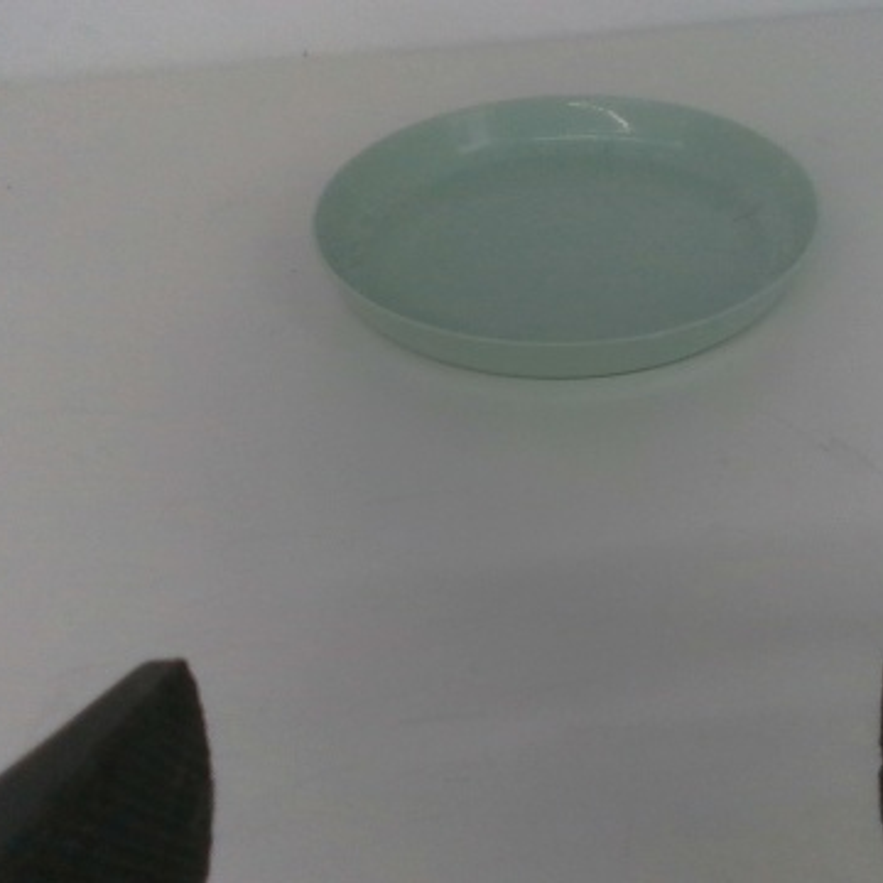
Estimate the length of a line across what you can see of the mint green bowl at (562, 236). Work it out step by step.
True size ≈ 18.3 cm
Edges: (317, 236), (810, 236)
Apparent size = 810 − 317 = 493 px
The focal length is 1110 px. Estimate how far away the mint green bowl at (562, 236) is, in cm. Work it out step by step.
Depth = focal length × true size / apparent size = 1110 × 18.3 / 493 = 41.2 cm
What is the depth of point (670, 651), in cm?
27.5
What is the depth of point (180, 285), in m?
0.420
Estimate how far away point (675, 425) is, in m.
0.342
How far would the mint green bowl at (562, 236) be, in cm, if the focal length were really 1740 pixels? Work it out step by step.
Depth = focal length × true size / apparent size = 1740 × 18.3 / 493 = 64.6 cm
